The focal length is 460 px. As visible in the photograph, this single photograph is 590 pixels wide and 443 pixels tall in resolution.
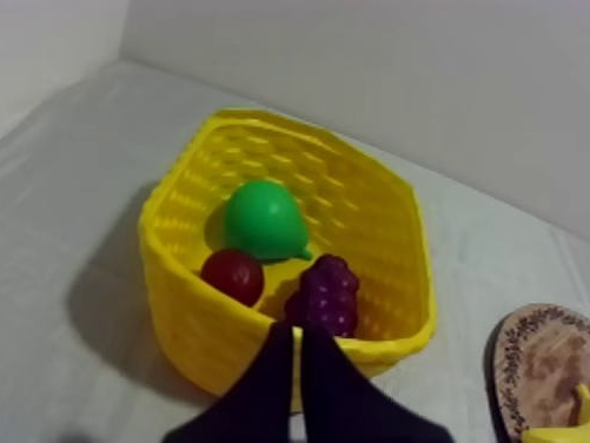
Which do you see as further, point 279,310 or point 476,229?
point 476,229

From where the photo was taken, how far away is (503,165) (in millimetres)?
622

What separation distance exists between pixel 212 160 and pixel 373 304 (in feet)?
0.576

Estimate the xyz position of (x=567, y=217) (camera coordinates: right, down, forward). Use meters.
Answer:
(0.436, -0.007, 0.636)

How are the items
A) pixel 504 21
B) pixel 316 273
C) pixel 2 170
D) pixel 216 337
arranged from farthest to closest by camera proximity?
pixel 504 21 → pixel 2 170 → pixel 316 273 → pixel 216 337

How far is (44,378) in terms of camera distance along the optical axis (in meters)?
0.252

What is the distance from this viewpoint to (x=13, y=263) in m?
0.316

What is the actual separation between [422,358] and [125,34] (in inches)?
23.99

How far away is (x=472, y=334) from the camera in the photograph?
1.300ft

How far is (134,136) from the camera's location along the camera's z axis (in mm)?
506

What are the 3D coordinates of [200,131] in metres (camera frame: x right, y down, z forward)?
(-0.073, -0.070, 0.347)

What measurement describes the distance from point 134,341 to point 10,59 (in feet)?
1.119

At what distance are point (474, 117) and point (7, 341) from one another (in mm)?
605

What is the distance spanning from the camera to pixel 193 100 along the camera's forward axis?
0.616 meters

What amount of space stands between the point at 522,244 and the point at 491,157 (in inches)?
5.53

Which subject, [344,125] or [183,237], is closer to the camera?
[183,237]

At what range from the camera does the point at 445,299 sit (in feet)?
1.396

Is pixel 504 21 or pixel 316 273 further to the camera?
pixel 504 21

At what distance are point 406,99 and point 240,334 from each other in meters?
0.475

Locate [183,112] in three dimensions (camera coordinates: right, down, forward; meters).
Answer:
(-0.148, -0.144, 0.579)

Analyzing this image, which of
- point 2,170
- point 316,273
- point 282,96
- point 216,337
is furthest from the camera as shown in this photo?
point 282,96

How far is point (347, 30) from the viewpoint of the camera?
0.569 m

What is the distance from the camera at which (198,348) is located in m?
0.251
